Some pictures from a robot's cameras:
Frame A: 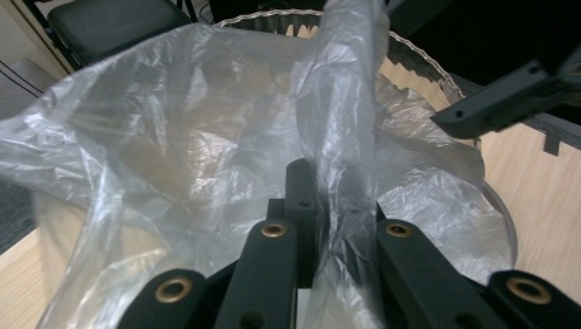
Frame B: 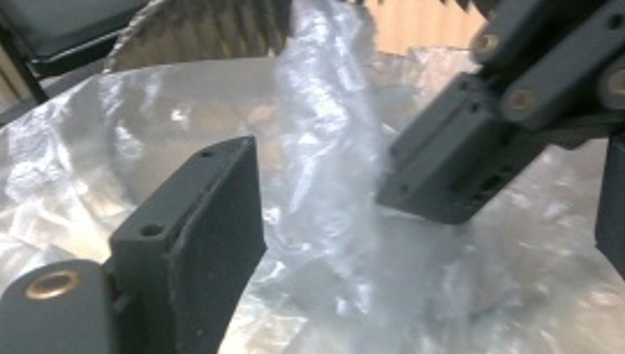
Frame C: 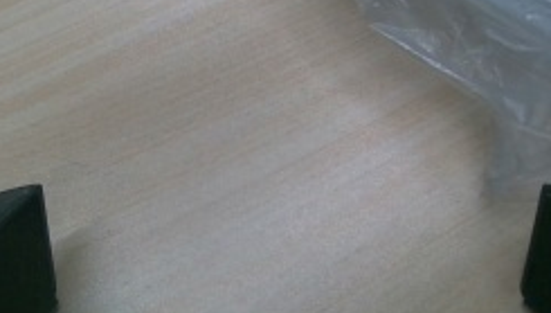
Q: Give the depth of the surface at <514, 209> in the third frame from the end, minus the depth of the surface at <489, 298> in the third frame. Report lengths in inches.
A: 12.3 in
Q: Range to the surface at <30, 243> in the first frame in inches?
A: roughly 15.0 in
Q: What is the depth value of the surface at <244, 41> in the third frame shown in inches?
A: roughly 5.4 in
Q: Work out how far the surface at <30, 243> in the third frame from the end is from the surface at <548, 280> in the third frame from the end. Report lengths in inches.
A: roughly 26.2 in
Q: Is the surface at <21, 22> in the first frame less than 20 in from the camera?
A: no
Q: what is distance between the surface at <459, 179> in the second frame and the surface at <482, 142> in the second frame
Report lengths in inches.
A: roughly 0.5 in
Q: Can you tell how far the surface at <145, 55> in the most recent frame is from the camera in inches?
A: roughly 5.2 in
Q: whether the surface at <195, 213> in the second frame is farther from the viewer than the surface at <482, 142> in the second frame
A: no
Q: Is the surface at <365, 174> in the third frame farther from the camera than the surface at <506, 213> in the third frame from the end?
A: no
